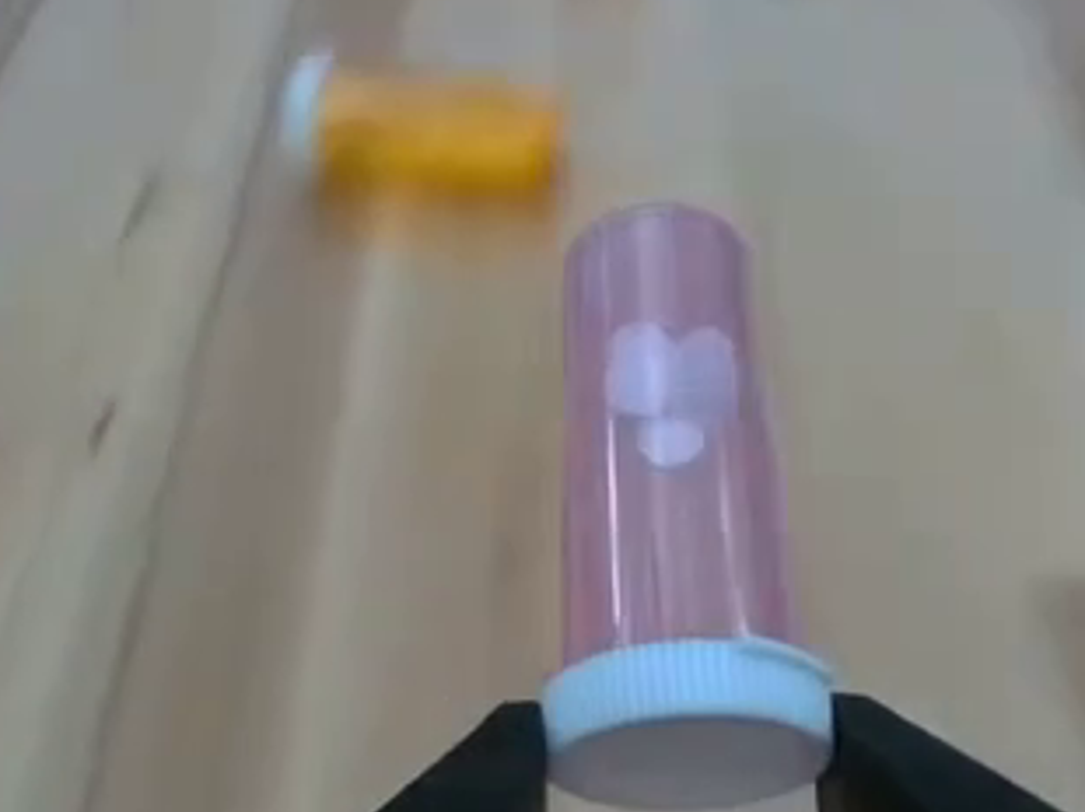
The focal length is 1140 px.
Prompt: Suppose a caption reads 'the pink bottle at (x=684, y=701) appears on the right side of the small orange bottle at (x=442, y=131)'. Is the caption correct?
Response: yes

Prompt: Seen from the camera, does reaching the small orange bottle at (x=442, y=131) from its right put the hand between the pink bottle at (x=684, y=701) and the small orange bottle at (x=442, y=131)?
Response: yes

